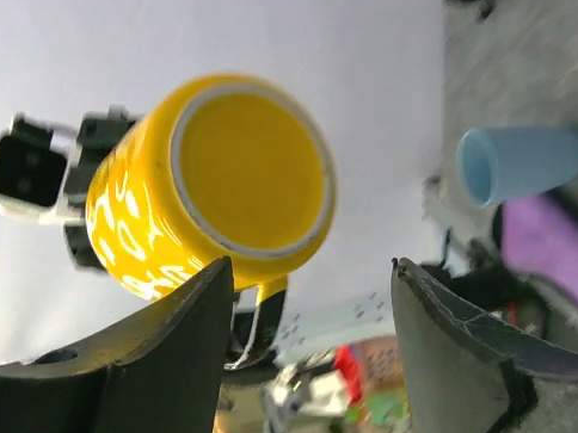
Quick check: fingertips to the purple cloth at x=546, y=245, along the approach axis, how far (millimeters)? The purple cloth at x=546, y=245: 212 millimeters.
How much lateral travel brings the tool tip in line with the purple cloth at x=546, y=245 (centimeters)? Close to 25.2 centimeters to the right.
